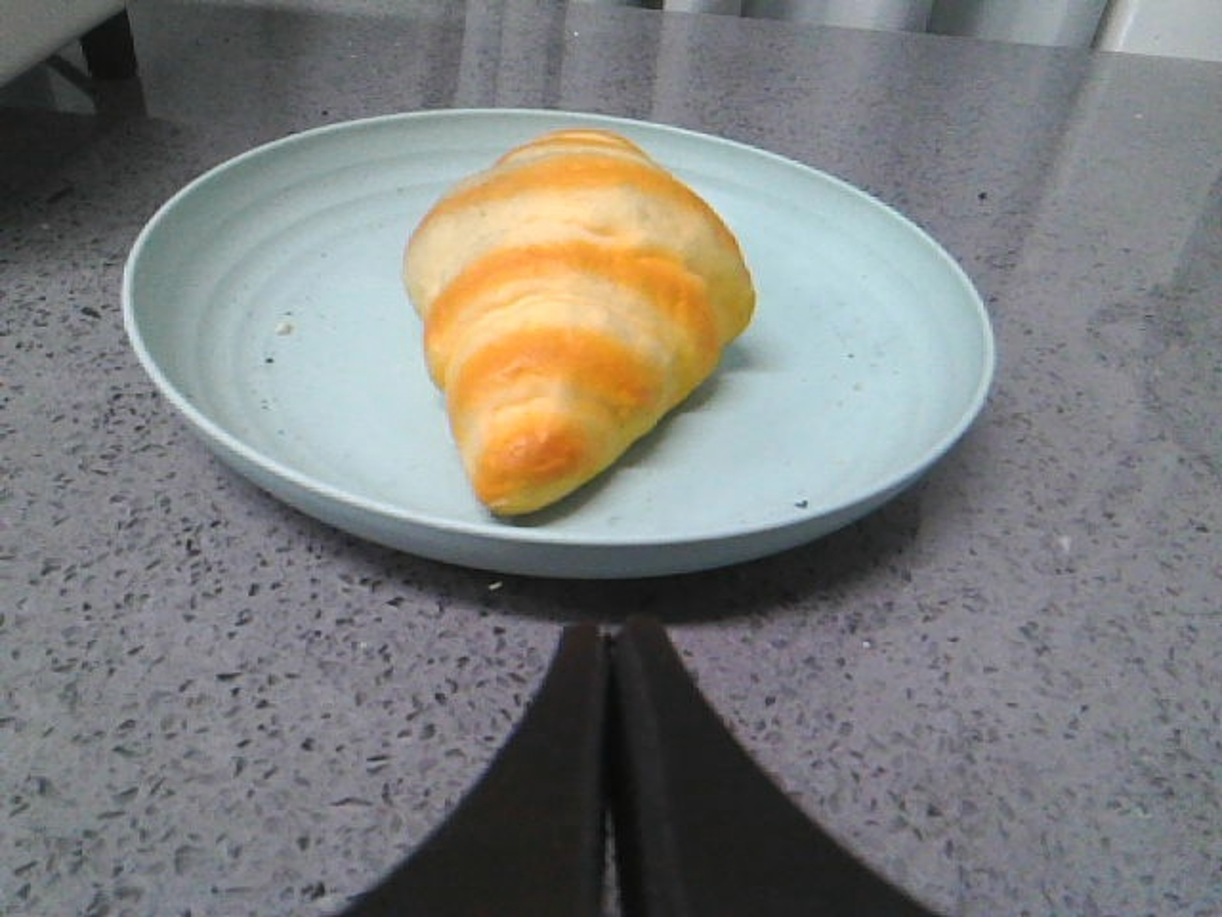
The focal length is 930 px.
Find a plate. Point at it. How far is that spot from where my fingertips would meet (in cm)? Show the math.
Where the fingertips would meet: pixel (623, 692), depth: about 11.7 cm
Plate: pixel (273, 325), depth: about 23.4 cm
Ahead = object depth - fingertip depth = 23.4 - 11.7 = 11.7 cm
Right of the fingertips: about -8.7 cm
Down from the fingertips: about -6.0 cm
Distance = sqrt(ahead^2 + right^2 + down^2) = sqrt(11.7^2 + (-8.7)^2 + (-6.0)^2) = 15.8 cm
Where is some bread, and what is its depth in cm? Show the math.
Pixel: (579, 287)
Edges: (438, 385), (714, 212)
Size in pixels = sqrt((714 - 438)^2 + (385 - 212)^2) = 326 px
True size: about 7.4 cm
Distance from the camera = focal length * true size / size in pixels = 930 * 7.4 / 326 = 21.1 cm
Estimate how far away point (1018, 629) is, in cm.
18.3
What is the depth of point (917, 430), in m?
0.211
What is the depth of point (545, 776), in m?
0.079
